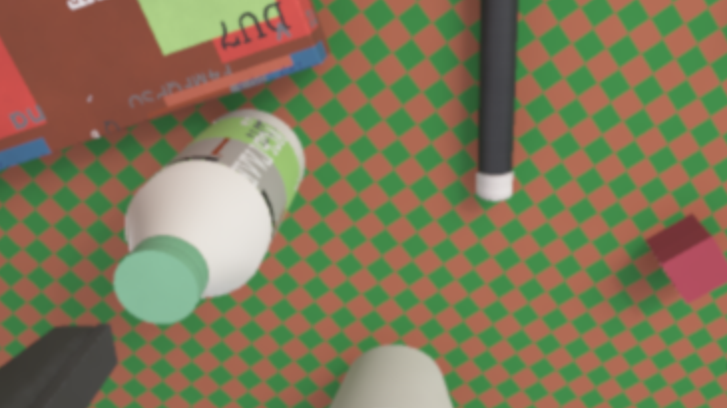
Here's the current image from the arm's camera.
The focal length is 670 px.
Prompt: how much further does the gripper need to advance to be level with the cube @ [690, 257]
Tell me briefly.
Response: The cube @ [690, 257]: 22.9 cm.

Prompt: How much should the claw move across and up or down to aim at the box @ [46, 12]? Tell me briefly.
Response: 17.4 cm to the left and 2.0 cm up, then it's aligned.

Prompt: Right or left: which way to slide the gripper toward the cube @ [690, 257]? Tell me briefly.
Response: My answer: right.

